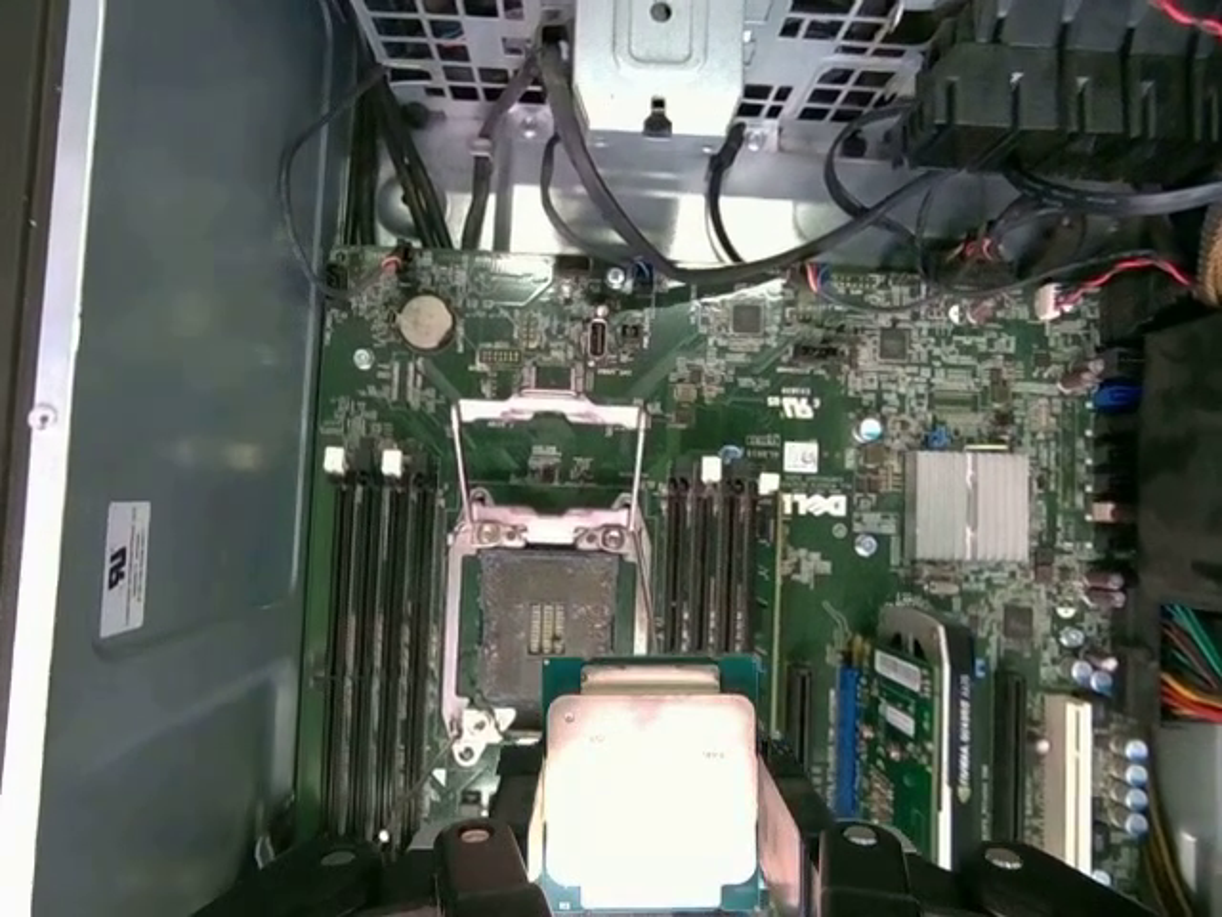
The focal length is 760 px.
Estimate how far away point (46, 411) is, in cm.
13.6
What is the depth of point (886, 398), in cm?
29.5
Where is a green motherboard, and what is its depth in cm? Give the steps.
Pixel: (770, 438)
Opposite edges: (310, 543), (1083, 575)
Apparent size = sqrt((1083 - 310)^2 + (575 - 543)^2) = 774 px
Actual size ≈ 29.8 cm
Distance from the camera = focal length * actual size / apparent size = 760 * 29.8 / 774 = 29.3 cm
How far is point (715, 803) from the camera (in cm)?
14.8
